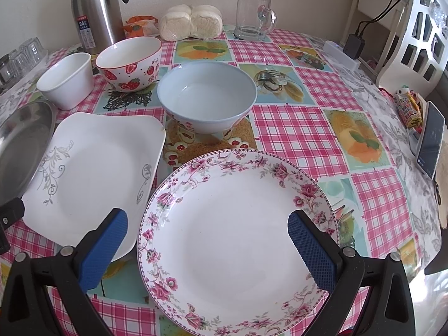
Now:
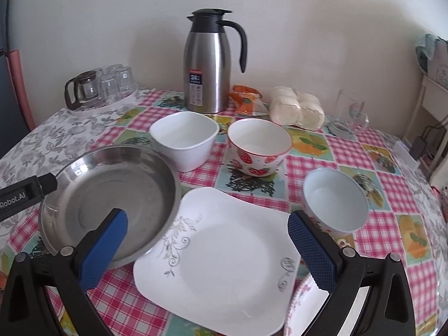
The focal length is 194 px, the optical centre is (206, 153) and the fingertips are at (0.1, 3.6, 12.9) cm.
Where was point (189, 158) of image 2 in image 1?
[66, 94]
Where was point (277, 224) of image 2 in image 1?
[139, 131]
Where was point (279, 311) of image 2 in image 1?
[133, 227]
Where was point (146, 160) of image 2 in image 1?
[36, 111]
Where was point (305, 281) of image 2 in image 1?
[160, 188]
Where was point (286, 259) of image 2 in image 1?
[146, 166]
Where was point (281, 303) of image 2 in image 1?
[136, 217]
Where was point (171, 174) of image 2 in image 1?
[51, 114]
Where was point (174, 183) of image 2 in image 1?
[51, 120]
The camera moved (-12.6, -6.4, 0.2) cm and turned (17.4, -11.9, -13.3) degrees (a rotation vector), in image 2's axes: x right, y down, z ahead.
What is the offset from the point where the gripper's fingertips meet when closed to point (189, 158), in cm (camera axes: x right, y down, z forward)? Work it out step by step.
Match in image 1: (66, 94)
Lens distortion: too large to triangulate
Depth by eye ≈ 30.7 cm
Right of the camera = (x − centre x) × depth ÷ focal length = (189 − 206) × 30.7 ÷ 194 = -2.7 cm
Down from the camera = (y − centre y) × depth ÷ focal length = (158 − 153) × 30.7 ÷ 194 = 0.8 cm
From the fingertips = (right, down, depth) − fingertips = (-2.7, 0.8, 30.7) − (0.1, 3.6, 12.9) = (-2.8, -2.8, 17.8) cm
Is that point where the fingertips would close? no
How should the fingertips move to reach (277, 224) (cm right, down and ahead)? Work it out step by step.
Match in image 1: (139, 131)
Lens distortion: too large to triangulate
Depth by eye ≈ 22.5 cm
Right of the camera ≈ 9.1 cm
Down from the camera ≈ 9.1 cm
From the fingertips = (right, down, depth) − fingertips = (9.1, 9.1, 22.5) − (0.1, 3.6, 12.9) = (9.0, 5.5, 9.6) cm
Is that point where the fingertips would close? no
